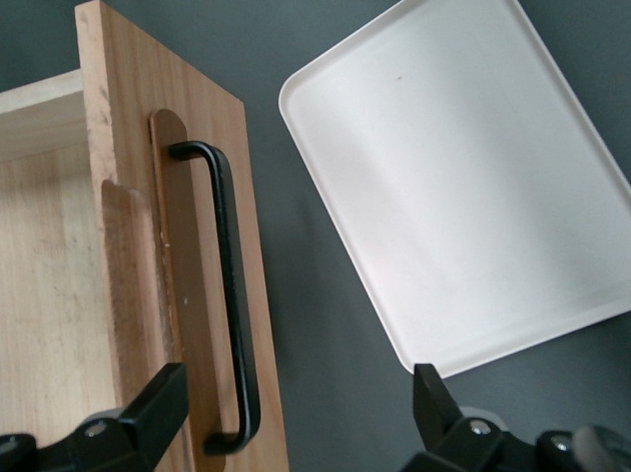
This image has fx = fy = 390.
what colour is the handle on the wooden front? the handle is black.
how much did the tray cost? can't tell from the photo
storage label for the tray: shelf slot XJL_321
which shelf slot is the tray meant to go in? the tray goes in shelf slot XJL_321.
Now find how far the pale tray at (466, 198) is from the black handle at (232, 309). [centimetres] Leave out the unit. 30
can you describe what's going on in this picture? a wooden drawer or box with a bar handle on its front sits on the left, and an empty tray lies on the right. both are on a plain dark grey surface. two gripper fingers poke in along the bottom edge.
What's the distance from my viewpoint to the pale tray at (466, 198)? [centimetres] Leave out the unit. 41
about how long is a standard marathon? a marathon is about 42.2 kilometres long.
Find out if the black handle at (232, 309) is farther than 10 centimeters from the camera Yes
